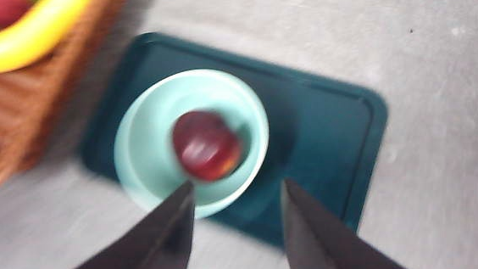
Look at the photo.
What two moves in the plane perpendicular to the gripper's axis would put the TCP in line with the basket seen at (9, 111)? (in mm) Left by 239 millimetres, down by 85 millimetres.
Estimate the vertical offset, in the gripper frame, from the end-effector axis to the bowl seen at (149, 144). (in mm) Down by 84 millimetres.
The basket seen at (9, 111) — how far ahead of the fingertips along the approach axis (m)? 0.269 metres.
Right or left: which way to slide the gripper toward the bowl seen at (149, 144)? Left.
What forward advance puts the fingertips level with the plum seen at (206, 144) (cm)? 16.2 centimetres.
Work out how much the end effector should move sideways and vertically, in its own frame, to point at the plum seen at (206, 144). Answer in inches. Left by 0.9 inches, down by 2.7 inches.
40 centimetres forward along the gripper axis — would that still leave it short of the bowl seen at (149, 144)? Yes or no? No.
